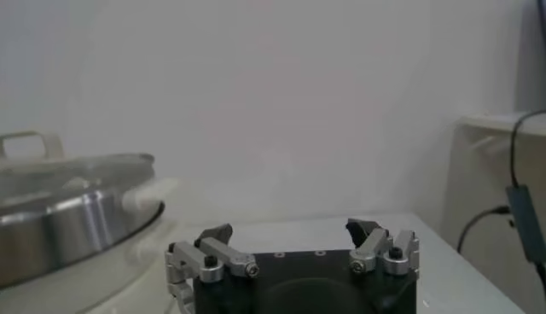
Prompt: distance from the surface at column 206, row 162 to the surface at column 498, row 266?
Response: 73cm.

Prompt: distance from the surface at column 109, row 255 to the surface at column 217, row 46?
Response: 48cm.

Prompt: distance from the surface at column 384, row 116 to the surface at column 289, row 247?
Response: 36cm.

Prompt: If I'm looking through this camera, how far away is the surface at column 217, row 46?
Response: 62cm.

